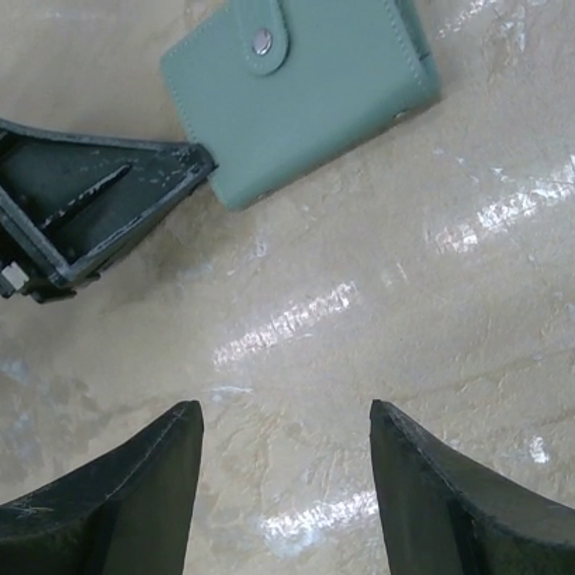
fingertips → the thin teal snap-tab card holder at (x=281, y=83) (inches) = 5.6
